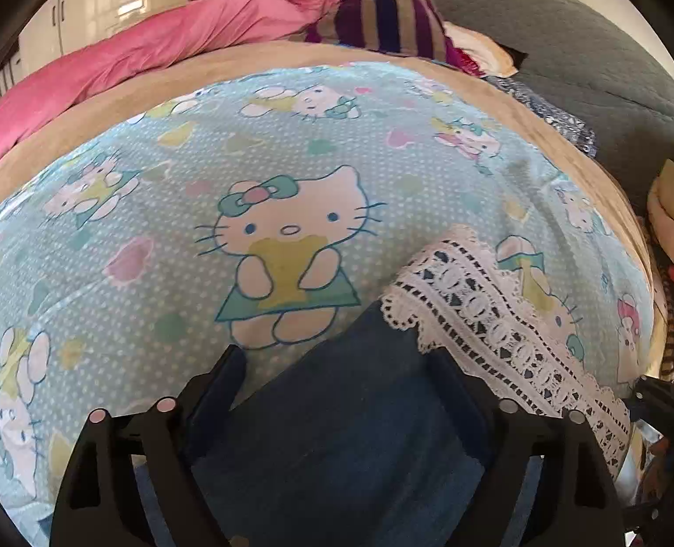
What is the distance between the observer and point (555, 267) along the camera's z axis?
0.158 metres

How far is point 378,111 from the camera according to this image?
239 millimetres

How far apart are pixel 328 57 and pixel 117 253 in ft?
1.623

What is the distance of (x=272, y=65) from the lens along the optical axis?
13.07 inches

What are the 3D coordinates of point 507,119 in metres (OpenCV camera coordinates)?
(0.301, -0.277, 0.349)

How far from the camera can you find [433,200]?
0.566 feet

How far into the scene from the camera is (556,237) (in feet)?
0.584

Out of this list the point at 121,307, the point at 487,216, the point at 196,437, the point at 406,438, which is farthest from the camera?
the point at 487,216

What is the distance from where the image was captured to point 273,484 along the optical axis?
6.9 centimetres

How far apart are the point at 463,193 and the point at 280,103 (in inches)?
7.48

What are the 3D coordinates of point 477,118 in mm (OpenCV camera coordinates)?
(199, -223, 299)

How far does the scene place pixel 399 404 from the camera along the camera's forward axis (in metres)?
0.089

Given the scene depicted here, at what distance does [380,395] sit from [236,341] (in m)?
0.064

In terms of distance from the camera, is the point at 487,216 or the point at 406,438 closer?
the point at 406,438

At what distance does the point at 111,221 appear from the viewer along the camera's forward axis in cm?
13.3

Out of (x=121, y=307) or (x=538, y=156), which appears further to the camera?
(x=538, y=156)

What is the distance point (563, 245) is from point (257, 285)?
24.2cm

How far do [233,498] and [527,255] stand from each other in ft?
0.720

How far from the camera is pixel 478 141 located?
0.251 meters

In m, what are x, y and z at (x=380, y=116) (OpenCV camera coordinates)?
(0.043, -0.155, 0.232)

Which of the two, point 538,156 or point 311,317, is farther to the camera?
point 538,156

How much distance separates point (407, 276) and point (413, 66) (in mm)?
561

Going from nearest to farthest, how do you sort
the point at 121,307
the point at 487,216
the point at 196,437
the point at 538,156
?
the point at 196,437
the point at 121,307
the point at 487,216
the point at 538,156
